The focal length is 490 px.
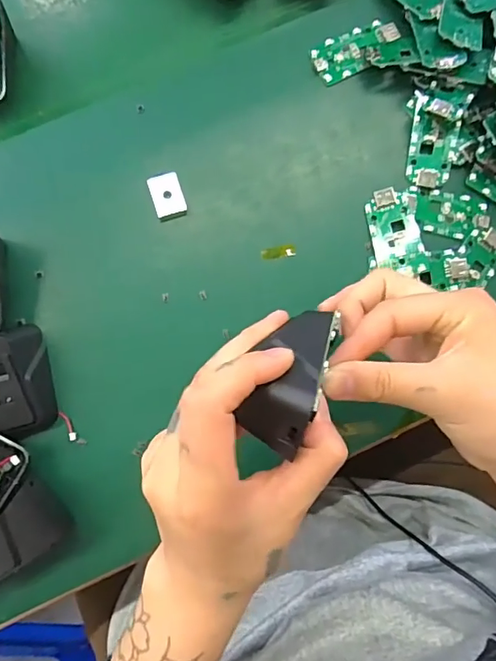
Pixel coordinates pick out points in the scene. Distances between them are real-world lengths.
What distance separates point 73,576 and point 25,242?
0.734ft

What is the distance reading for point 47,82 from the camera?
0.359 m

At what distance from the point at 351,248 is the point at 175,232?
12.2cm

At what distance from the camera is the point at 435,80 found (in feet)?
1.109

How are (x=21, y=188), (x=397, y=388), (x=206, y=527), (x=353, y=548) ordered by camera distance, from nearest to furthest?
(x=206, y=527)
(x=397, y=388)
(x=21, y=188)
(x=353, y=548)

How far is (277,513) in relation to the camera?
211 mm

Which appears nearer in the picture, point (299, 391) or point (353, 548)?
point (299, 391)

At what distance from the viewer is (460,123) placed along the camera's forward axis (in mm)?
339

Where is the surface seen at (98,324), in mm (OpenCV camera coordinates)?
(-101, -4, 329)

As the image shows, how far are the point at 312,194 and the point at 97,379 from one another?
0.195 metres

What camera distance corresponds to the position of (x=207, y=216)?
1.113ft

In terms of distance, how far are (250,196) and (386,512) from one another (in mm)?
278

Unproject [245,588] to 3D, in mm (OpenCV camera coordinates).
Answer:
(-1, 116, 221)

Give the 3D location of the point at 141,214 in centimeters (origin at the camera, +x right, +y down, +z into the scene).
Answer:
(-7.4, -8.0, 33.7)

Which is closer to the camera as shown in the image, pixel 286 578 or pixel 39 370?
pixel 39 370

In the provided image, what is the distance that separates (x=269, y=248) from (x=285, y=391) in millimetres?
163

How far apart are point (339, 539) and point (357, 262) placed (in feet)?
0.745

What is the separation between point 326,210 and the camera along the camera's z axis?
34.2 cm

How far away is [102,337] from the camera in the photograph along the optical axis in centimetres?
32.9

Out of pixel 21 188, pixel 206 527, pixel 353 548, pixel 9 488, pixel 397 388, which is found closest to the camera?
pixel 206 527

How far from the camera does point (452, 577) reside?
33.1cm

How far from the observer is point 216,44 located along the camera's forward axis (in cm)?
36.1

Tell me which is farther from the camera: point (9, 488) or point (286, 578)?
point (286, 578)
